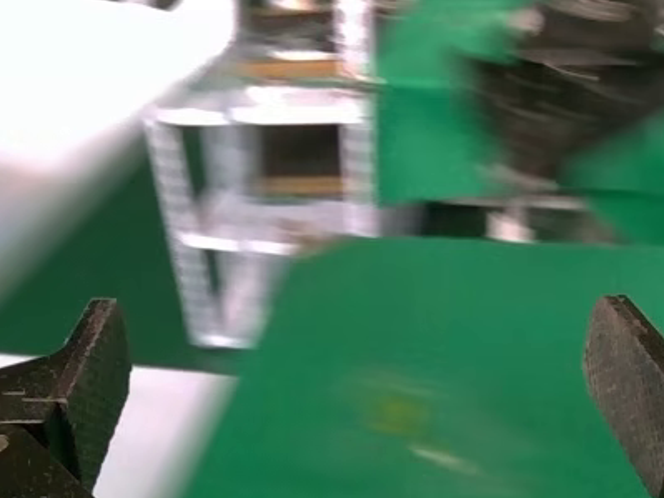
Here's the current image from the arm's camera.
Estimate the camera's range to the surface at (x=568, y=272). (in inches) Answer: 29.8 inches
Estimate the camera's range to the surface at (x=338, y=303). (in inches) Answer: 28.6 inches
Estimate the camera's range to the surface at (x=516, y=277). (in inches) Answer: 29.7 inches
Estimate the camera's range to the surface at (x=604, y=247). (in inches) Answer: 31.0 inches
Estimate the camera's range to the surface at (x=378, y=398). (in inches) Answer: 24.1 inches
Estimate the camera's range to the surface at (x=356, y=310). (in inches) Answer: 28.2 inches
